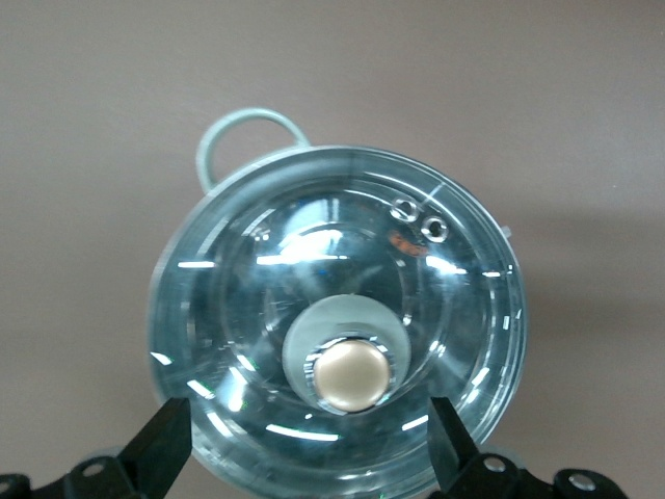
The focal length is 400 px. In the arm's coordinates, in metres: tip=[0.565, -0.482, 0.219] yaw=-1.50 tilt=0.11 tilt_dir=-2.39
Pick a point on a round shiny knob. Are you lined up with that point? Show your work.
Round shiny knob: at (351, 371)
Going straight down, the gripper lands at: (310, 369)
Error right in the picture ≈ 0.021 m
Error up in the picture ≈ 0.000 m
Picture right, in the arm's axes = (cos(yaw), sin(yaw)) = (cos(-1.50), sin(-1.50)) = (0.071, -0.997)
Picture up, in the arm's axes = (-sin(yaw), cos(yaw)) = (0.997, 0.071)
Move = error right * picture right + error up * picture up = 0.021 * (0.071, -0.997) + 0.000 * (0.997, 0.071) = (0.001, -0.021) m
New position = tip + move = (0.565, -0.482) + (0.001, -0.021) = (0.566, -0.503) m
Length of the move = sqrt(0.001^2 + (-0.021)^2) = 0.021 m
Lined up (within 0.02 m)? 0.021 >= 0.02, so no
